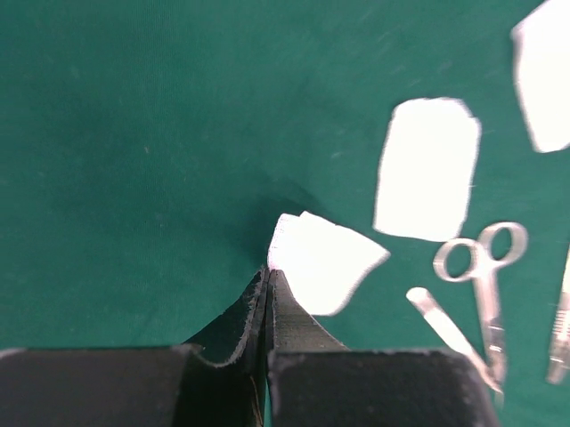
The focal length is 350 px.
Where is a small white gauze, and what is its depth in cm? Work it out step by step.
Location: (430, 151)
Endpoints: (414, 237), (439, 97)
Apparent size = sqrt((439 - 414)**2 + (237 - 97)**2) = 142 px
Physical size ~ 7.3 cm
Distance from the camera = focal length * physical size / apparent size = 350 * 7.3 / 142 = 18.0 cm
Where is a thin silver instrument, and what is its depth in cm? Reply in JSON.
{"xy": [482, 271], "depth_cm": 20.8}
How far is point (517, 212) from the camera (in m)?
0.197
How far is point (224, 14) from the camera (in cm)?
14.0
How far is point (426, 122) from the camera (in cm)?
17.0
